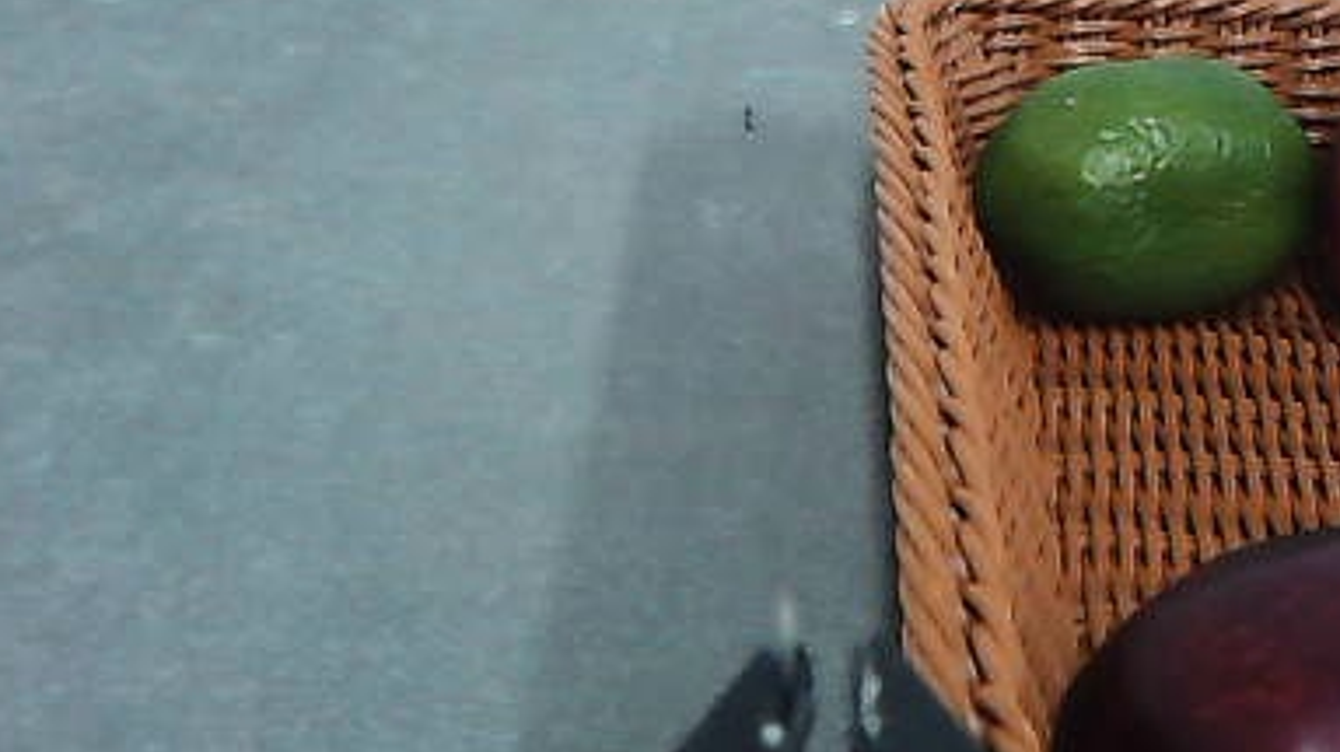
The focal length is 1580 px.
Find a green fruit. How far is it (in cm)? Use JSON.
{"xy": [1142, 187], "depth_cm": 33.6}
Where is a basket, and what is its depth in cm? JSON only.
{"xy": [1072, 459], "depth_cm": 32.4}
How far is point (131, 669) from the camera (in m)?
0.276
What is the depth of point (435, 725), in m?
0.270
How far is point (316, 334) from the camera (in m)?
0.364
